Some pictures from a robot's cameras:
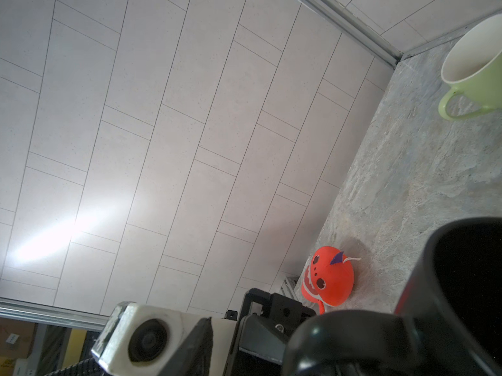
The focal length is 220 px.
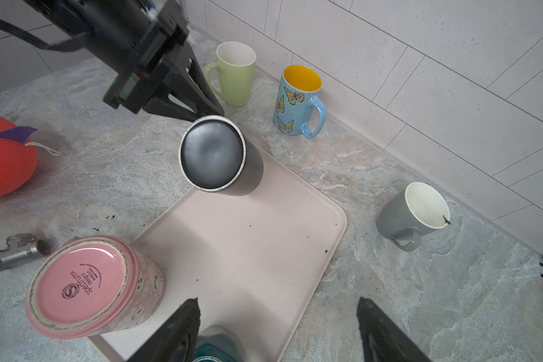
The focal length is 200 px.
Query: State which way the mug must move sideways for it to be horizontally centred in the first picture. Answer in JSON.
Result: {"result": "left"}
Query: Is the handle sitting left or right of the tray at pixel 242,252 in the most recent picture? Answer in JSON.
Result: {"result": "right"}
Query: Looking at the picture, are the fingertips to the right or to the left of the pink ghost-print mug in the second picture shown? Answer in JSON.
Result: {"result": "right"}
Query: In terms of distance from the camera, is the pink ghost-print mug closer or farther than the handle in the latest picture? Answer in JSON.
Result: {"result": "closer"}
